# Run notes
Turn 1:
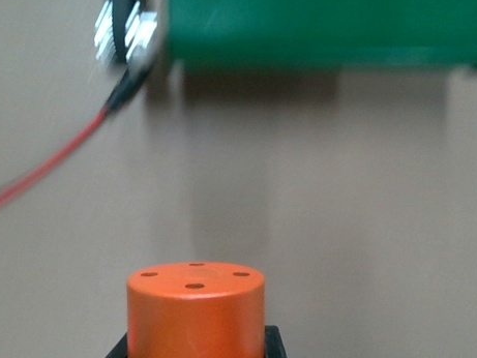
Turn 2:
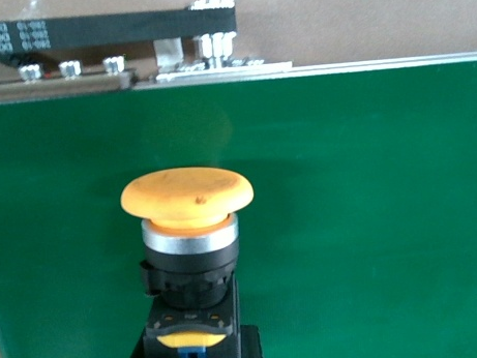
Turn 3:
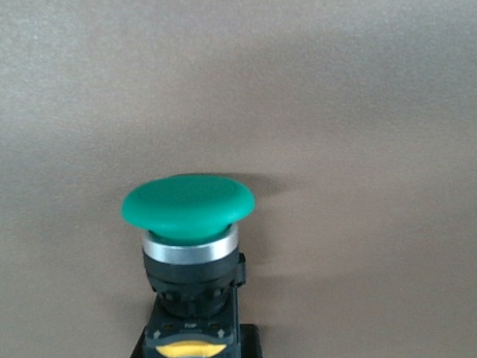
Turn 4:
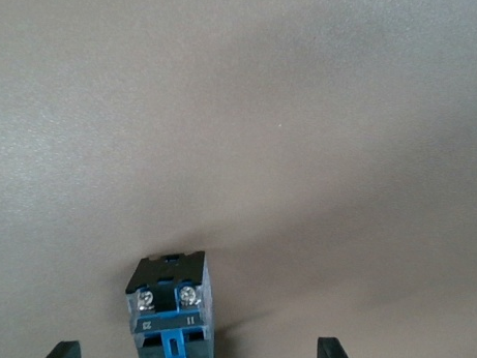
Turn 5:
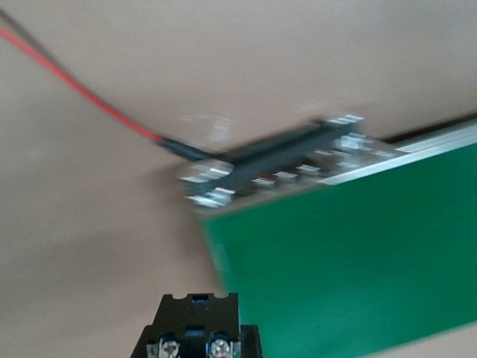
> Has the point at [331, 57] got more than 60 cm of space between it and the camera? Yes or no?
No
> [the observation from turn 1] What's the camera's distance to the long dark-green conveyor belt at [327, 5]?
That's 18.0 cm.
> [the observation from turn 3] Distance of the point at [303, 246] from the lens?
Somewhere near 14.3 cm.
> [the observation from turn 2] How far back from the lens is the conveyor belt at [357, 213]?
Somewhere near 16.1 cm.
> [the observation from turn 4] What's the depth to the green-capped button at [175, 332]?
The green-capped button at [175, 332] sits about 14.3 cm away.
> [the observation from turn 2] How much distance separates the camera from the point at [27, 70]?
Looks like 13.7 cm.
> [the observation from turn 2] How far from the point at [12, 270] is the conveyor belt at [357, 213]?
Just about 13.9 cm.
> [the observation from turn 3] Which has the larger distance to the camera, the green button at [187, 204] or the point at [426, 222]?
The point at [426, 222] is farther.
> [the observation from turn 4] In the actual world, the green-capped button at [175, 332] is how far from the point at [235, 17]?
Approximately 12.4 cm.
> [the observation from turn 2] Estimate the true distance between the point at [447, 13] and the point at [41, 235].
Just about 21.8 cm.
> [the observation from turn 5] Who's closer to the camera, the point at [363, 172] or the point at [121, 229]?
The closer one is the point at [363, 172].
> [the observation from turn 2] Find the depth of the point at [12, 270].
About 15.3 cm.
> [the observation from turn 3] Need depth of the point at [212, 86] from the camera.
12.8 cm, roughly.
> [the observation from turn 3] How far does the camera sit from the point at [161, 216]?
10.8 cm or so.
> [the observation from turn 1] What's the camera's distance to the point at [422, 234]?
That's 26.0 cm.
